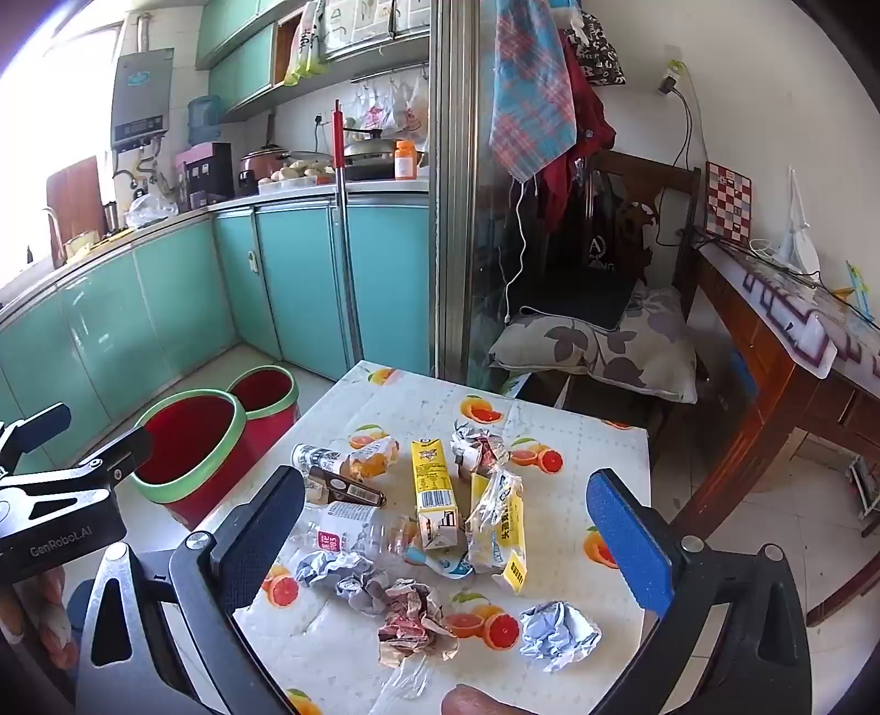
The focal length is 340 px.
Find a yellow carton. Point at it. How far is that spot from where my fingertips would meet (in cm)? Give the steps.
Where the fingertips would meet: at (443, 464), depth ≈ 12.9 cm
Yellow carton: at (435, 498), depth ≈ 31.1 cm
Ahead = object depth - fingertip depth = 31.1 - 12.9 = 18.2 cm
Right of the fingertips ≈ -0.6 cm
Down from the fingertips ≈ 8.5 cm
Total distance = √(ahead² + right² + down²) = √(18.2² + (-0.6)² + 8.5²) = 20.1 cm
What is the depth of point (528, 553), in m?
0.34
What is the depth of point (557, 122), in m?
0.43
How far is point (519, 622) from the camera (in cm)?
27.0
